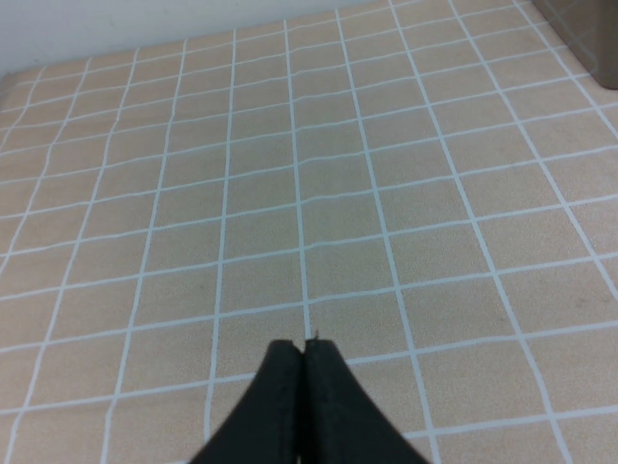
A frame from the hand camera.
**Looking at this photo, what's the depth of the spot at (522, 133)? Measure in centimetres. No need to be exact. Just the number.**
37

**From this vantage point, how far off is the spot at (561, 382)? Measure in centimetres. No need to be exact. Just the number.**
25

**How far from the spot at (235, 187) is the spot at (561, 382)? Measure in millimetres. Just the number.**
223

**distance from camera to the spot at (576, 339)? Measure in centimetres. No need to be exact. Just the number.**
26

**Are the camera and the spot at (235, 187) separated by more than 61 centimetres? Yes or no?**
no

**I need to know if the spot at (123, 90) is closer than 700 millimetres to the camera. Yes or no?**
yes

